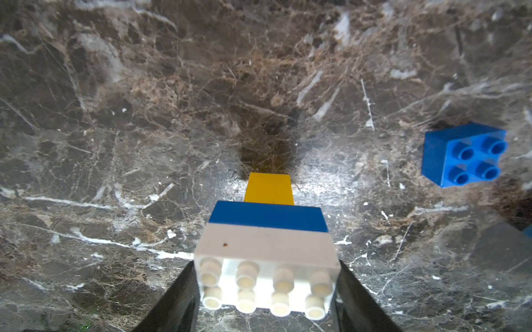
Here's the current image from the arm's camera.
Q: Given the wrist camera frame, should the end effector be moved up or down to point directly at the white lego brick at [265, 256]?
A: Up, in the image.
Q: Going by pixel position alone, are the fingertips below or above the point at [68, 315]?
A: The fingertips appear above the point at [68, 315] in the picture.
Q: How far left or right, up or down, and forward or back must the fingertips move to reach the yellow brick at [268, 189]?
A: 3 millimetres right, 14 millimetres up and 49 millimetres forward to reach the yellow brick at [268, 189].
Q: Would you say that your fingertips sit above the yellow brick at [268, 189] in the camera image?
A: No.
